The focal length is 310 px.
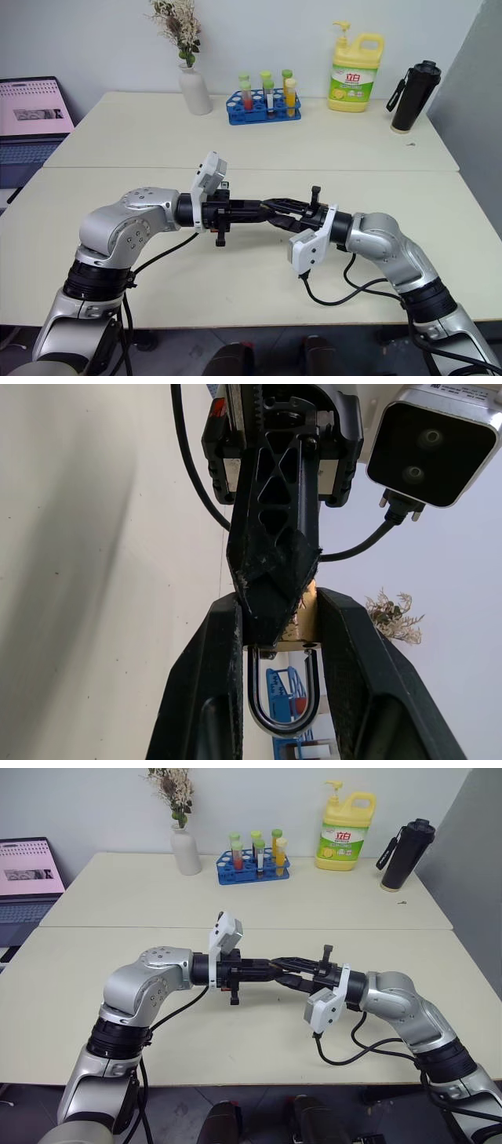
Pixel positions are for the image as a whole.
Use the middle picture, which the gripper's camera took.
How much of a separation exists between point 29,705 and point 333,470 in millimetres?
182

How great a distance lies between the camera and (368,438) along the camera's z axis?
137 mm

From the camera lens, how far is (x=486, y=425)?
112 mm

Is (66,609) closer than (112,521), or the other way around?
(66,609)

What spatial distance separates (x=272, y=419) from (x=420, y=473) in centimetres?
7.2

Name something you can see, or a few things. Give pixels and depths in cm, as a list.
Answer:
- silver shackle (284, 728): 9.1 cm

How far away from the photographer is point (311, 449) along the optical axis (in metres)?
0.105

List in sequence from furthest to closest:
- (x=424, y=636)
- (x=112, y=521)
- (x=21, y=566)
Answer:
(x=424, y=636) > (x=112, y=521) > (x=21, y=566)

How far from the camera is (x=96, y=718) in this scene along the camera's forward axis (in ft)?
0.621

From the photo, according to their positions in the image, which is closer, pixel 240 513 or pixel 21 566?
pixel 240 513

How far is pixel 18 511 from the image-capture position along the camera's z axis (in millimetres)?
170

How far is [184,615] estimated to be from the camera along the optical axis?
321 millimetres

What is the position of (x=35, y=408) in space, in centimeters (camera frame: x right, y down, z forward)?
(-13.6, -10.4, 19.4)

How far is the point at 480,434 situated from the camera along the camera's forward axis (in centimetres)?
11.3

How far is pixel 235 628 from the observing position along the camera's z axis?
0.074m

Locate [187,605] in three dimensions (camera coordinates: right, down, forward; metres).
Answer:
(-0.065, 0.036, 0.336)

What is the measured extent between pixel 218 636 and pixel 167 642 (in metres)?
0.226

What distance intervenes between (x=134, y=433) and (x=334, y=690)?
0.311 metres
